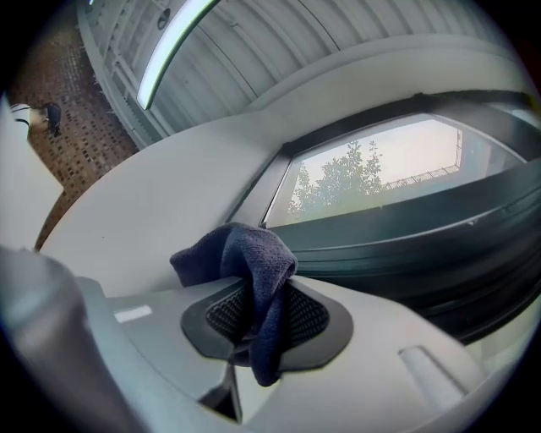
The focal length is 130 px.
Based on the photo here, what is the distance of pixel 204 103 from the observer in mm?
963

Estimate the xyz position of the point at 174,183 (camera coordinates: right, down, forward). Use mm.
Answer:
(-228, -70, 257)

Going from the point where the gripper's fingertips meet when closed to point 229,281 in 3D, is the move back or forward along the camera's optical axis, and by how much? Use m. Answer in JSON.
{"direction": "back", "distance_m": 0.020}

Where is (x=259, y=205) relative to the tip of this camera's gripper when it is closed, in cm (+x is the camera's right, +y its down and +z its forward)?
(-3.3, -7.8, 32.5)

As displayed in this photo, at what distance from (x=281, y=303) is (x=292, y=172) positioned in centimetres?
72.5

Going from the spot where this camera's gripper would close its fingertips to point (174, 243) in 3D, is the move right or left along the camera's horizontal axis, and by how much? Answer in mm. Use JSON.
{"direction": "left", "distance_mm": 202}

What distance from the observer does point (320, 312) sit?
0.187 ft

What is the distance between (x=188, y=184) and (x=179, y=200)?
47 mm

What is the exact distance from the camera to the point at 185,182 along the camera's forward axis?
0.281 m

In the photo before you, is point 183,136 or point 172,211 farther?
point 183,136

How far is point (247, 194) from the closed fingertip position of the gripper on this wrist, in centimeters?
33.5

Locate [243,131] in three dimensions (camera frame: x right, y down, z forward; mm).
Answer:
(-122, -372, 517)

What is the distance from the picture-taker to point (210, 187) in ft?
1.118

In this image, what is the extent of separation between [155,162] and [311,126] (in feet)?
2.714

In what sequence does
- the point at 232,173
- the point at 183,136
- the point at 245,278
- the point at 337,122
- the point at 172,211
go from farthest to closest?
the point at 337,122 > the point at 232,173 > the point at 183,136 > the point at 172,211 > the point at 245,278

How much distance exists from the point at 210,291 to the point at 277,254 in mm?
55

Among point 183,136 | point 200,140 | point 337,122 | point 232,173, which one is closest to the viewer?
point 183,136

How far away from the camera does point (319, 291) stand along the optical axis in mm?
71

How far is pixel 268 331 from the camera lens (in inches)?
3.04

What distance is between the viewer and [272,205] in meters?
0.486

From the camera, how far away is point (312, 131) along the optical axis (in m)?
0.720

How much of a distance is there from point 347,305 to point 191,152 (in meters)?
0.422

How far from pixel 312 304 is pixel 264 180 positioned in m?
0.466

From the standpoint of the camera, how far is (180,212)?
0.260 meters

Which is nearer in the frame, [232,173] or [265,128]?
[232,173]

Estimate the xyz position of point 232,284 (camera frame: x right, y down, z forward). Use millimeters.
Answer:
(-27, 50, 82)

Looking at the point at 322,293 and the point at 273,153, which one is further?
the point at 273,153
